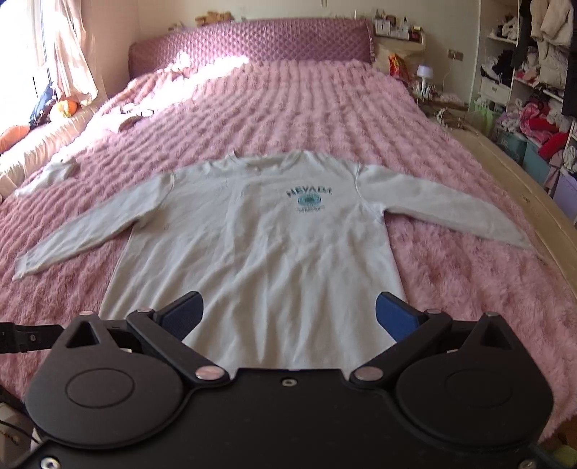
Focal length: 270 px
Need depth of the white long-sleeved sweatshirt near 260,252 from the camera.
433mm.
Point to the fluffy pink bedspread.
288,108
